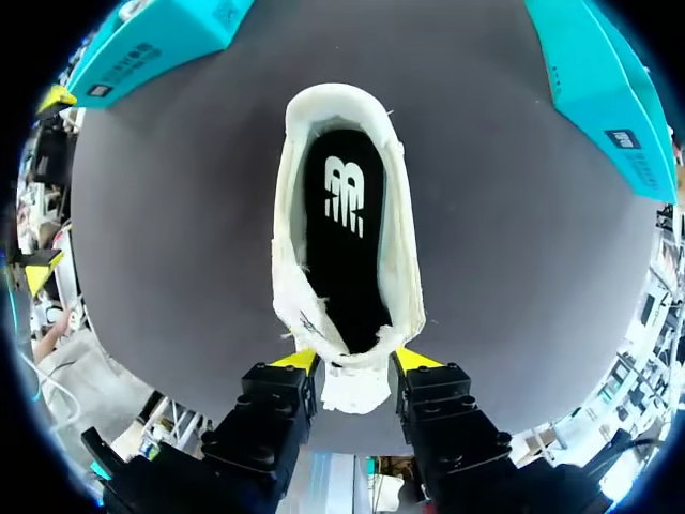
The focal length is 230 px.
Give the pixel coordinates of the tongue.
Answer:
[353, 387]

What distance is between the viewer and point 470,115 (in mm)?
168

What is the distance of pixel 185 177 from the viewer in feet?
0.616

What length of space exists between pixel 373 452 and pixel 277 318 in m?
0.349

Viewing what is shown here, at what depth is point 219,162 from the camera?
0.608ft

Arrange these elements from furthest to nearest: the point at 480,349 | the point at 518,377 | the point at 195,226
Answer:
the point at 518,377
the point at 480,349
the point at 195,226

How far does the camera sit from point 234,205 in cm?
19.9

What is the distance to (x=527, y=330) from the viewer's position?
24.1 cm

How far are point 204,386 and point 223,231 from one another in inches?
11.45

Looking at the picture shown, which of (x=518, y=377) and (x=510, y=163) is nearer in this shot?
(x=510, y=163)

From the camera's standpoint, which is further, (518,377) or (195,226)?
(518,377)

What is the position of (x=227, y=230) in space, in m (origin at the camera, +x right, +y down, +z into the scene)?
(-0.136, -0.034, 0.207)

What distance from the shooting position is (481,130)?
17.2cm

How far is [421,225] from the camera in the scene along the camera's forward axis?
204 millimetres

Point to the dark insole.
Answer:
(345, 229)

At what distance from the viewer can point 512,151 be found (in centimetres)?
17.6

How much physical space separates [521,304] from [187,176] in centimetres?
43.1

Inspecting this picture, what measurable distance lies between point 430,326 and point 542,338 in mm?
209

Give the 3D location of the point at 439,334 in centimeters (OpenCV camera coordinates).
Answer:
(9.4, 8.2, 23.9)
